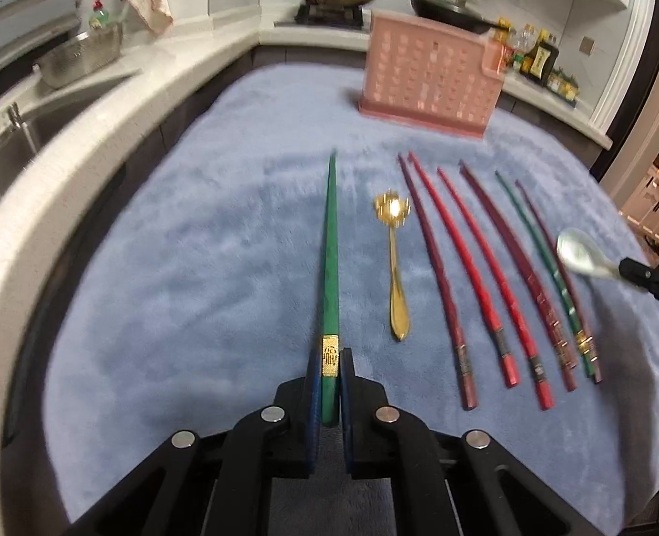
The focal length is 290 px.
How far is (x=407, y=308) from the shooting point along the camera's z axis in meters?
0.18

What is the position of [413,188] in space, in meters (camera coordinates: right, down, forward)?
(0.074, -0.071, 0.246)

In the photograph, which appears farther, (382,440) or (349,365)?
(349,365)

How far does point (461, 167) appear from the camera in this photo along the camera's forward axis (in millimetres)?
287

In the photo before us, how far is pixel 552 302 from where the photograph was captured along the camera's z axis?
7.58 inches

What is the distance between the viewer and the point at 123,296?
0.16m

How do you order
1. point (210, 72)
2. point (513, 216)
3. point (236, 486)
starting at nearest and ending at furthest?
point (236, 486)
point (513, 216)
point (210, 72)

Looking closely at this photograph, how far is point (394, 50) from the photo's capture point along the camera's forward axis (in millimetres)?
270

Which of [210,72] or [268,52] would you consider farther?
[268,52]

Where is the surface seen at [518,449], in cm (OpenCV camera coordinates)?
(11.5, 10.9, 12.4)

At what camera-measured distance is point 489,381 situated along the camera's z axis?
152 mm

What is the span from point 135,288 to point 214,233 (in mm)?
67

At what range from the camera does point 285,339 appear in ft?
0.51

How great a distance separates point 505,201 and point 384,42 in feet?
0.75

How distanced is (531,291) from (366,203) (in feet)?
0.50

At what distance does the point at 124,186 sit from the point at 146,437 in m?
0.25

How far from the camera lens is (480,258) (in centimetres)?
21.0

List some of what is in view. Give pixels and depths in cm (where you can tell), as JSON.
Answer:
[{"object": "blue cloth", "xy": [186, 282], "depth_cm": 16.7}, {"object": "green chopstick", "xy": [329, 267]}, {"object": "metal colander", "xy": [79, 59]}, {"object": "pink perforated utensil basket", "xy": [430, 85], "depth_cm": 29.9}, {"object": "gold spoon", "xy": [395, 267], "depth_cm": 19.5}]
